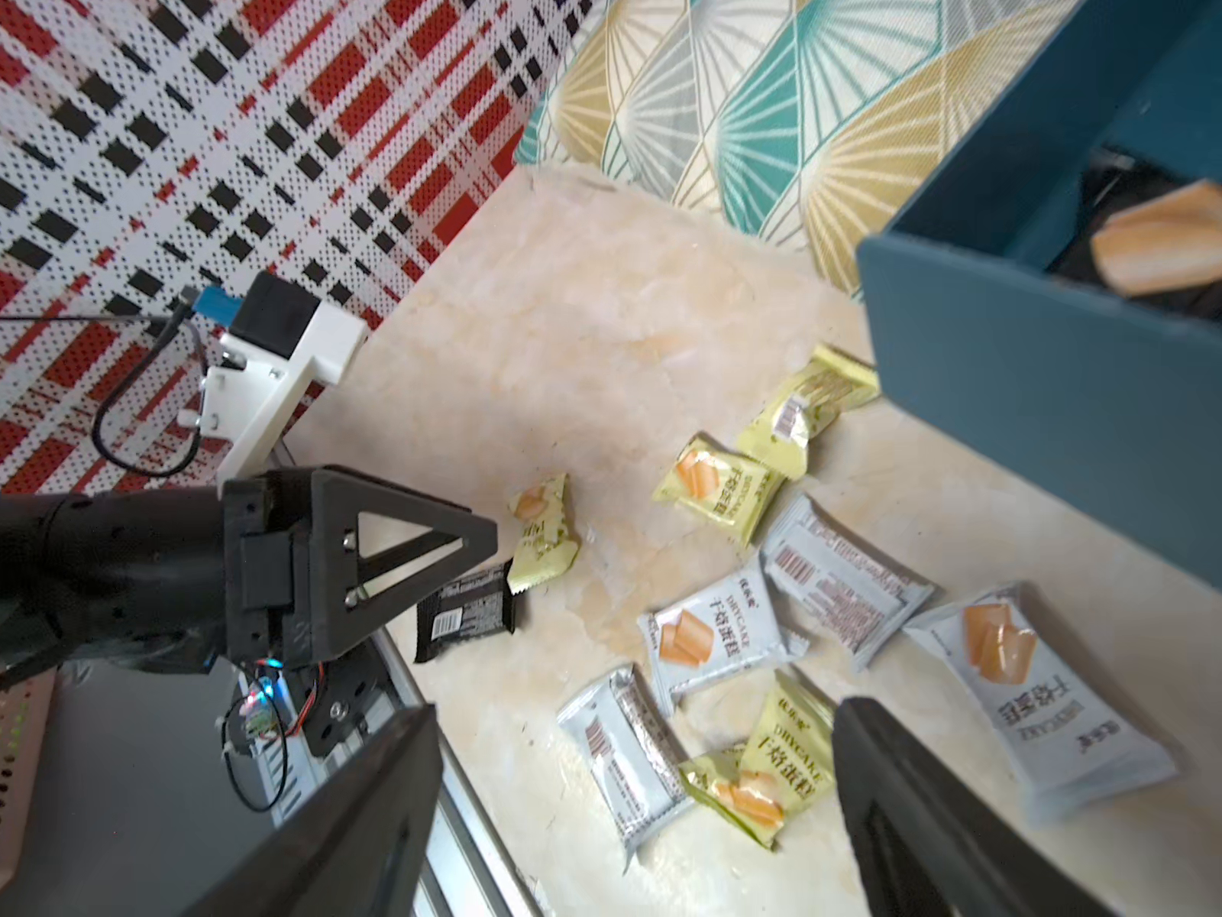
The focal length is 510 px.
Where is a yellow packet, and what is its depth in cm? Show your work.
Pixel: (835, 383)
Endpoints: (763, 463), (857, 360)
Span in pixels = √((857 - 763)² + (463 - 360)²) = 139 px
True span ≈ 8.3 cm
Distance from the camera = focal length × true span / span in pixels = 510 × 8.3 / 139 = 30.5 cm
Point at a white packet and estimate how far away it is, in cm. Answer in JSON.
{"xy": [1080, 753], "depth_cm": 20.3}
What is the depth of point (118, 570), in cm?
19.5
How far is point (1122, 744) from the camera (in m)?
0.200
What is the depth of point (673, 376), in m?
0.394
